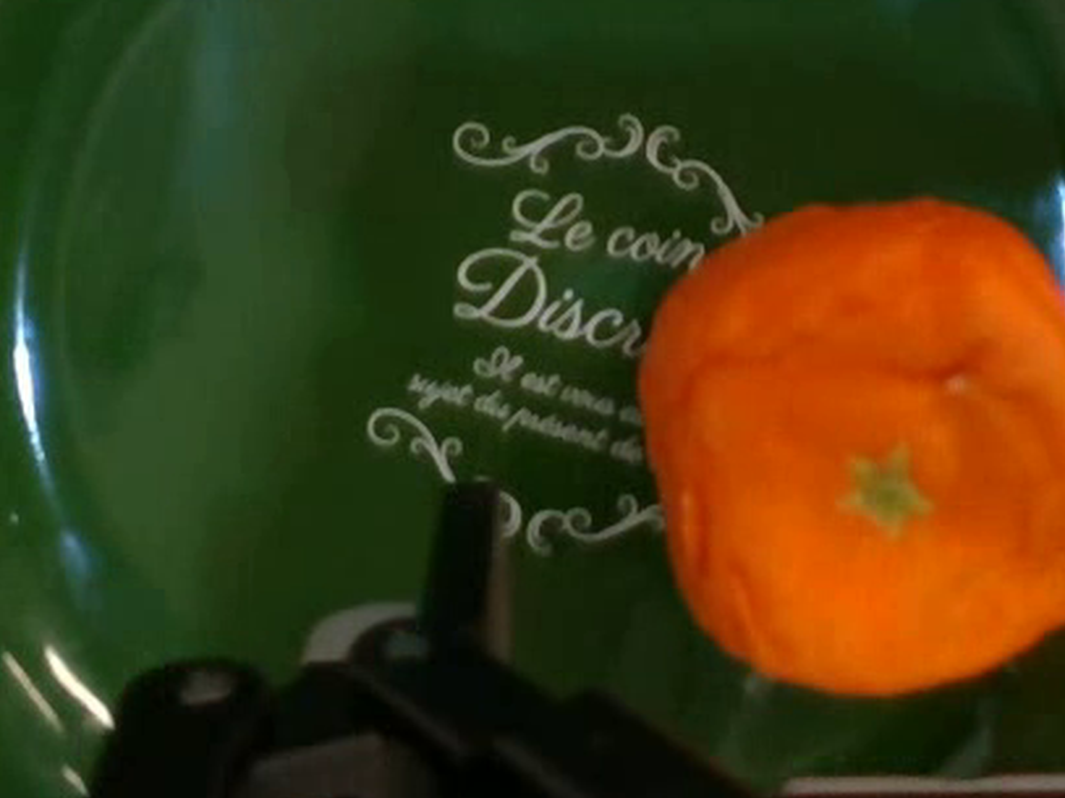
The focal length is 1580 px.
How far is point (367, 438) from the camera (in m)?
0.24
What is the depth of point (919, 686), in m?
0.19
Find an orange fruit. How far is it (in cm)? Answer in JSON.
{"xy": [883, 446], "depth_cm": 18.6}
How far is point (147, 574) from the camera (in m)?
0.24
